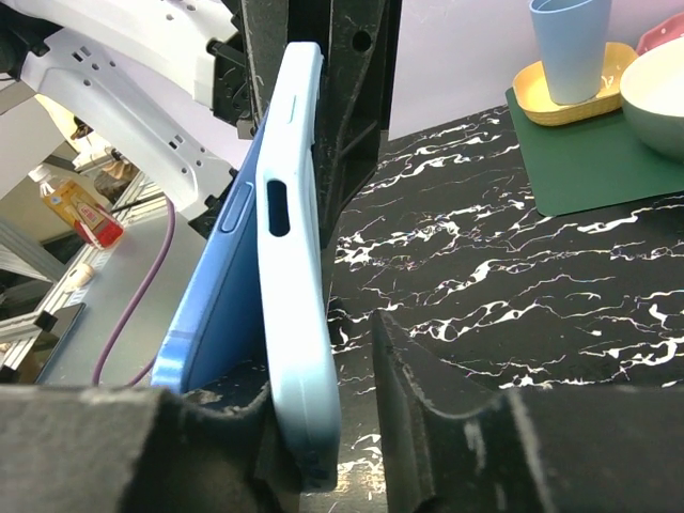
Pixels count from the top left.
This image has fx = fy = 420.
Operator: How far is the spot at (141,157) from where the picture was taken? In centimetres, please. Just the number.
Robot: 41.1
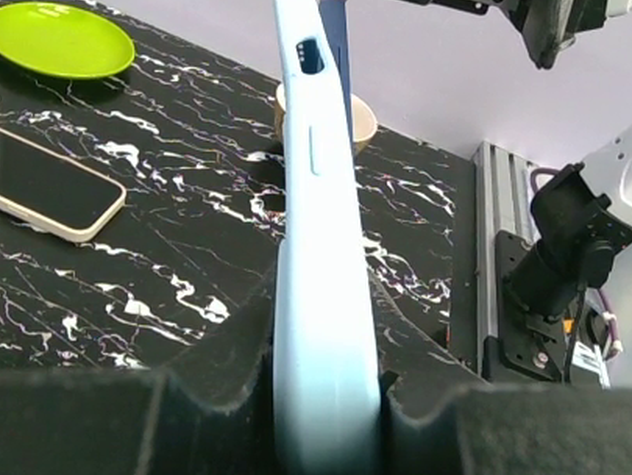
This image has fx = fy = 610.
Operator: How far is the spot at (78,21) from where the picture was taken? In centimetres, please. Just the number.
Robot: 69.9
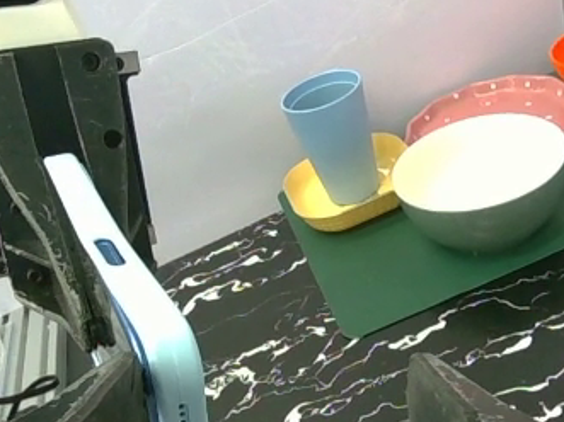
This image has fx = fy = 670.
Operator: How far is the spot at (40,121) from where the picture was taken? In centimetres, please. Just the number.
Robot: 26.8
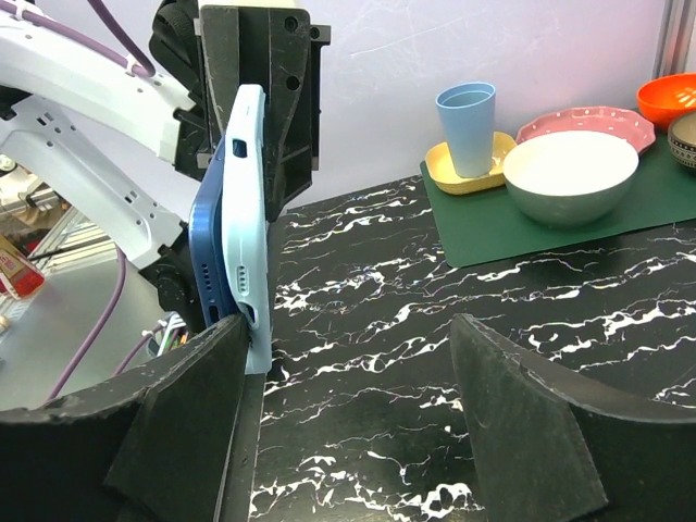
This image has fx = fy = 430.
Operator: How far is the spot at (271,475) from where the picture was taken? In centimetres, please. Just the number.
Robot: 41.4
